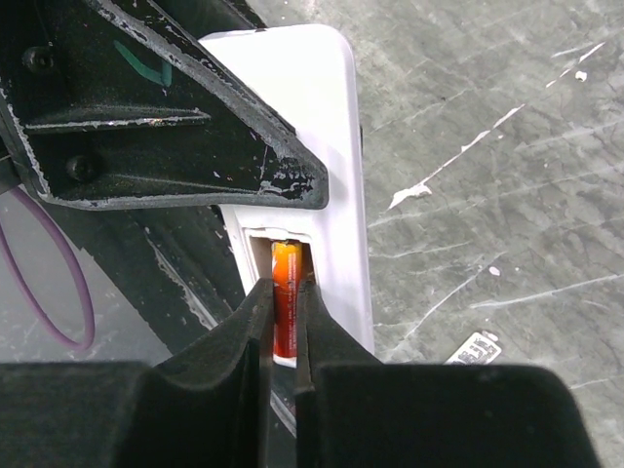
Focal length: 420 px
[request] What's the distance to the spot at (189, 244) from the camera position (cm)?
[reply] 35.5 cm
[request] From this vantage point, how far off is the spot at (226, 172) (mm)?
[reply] 114 mm
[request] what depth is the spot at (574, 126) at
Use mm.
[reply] 286 mm
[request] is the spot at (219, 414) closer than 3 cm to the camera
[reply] No
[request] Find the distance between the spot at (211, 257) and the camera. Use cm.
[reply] 35.4 cm
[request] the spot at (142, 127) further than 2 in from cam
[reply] Yes
